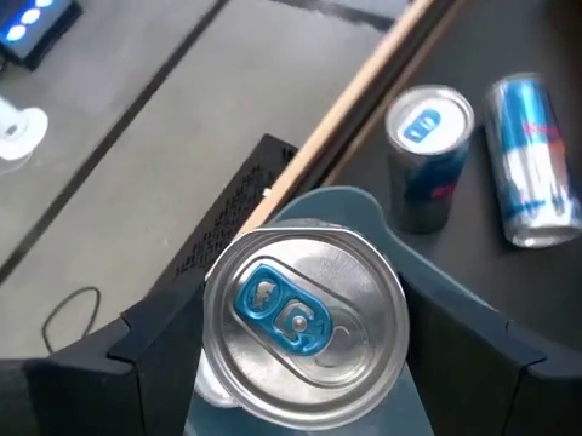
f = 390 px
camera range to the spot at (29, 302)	1.46 m.
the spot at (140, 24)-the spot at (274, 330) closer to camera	The spot at (274, 330).
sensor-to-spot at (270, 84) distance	1.59 m.
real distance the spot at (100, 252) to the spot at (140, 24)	1.23 m.
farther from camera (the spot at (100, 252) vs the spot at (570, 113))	The spot at (100, 252).
